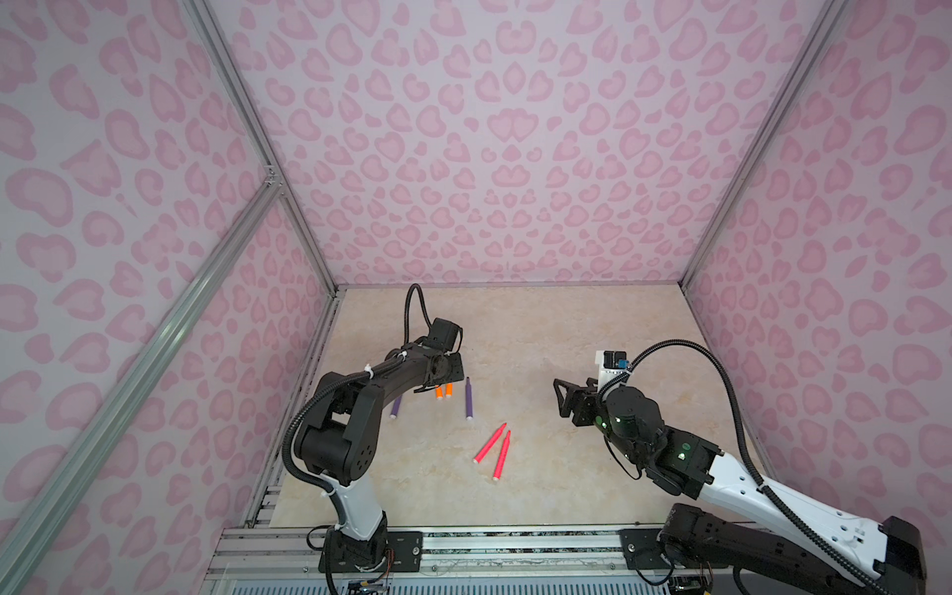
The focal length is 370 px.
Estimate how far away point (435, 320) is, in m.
0.792
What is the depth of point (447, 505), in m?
0.812
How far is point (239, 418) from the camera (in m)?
0.839
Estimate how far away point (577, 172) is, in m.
0.975
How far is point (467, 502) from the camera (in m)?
0.816
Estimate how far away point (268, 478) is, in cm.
89.4
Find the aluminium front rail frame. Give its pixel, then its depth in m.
(531, 561), 0.739 m
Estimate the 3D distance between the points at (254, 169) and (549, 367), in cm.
89.0
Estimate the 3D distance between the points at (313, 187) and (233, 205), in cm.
22.2
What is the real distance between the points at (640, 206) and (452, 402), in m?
0.755
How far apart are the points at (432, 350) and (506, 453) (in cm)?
33.5
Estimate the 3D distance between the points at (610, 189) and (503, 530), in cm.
88.3
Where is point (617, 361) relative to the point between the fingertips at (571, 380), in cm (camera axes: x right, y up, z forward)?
5.3, 5.3, -11.7
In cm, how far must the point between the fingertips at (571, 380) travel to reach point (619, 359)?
14.0
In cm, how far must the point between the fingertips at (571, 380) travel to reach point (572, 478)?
25.4
